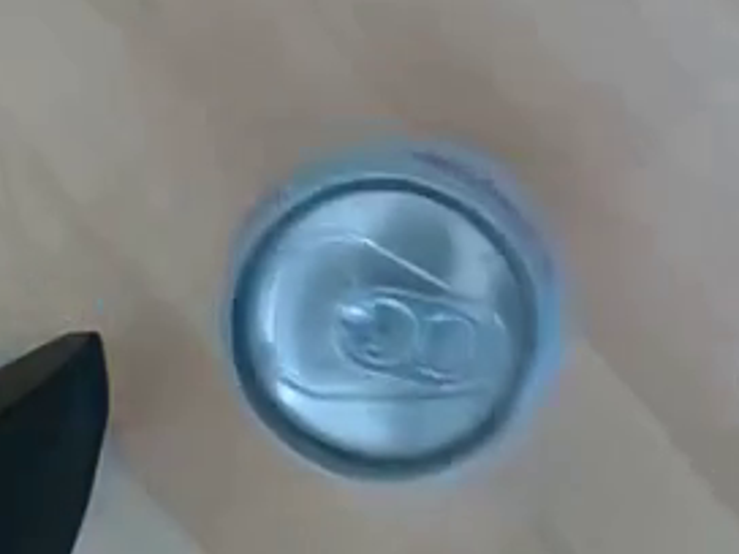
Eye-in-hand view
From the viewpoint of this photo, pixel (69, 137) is 274 millimeters away.
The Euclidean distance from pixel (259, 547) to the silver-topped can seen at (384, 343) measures 82 millimeters.
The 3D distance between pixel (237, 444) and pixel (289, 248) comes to 67 millimeters.
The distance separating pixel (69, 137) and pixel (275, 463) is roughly 122 millimeters.
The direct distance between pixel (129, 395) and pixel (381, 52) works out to 135 millimeters.
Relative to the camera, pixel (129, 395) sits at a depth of 288 millimeters.
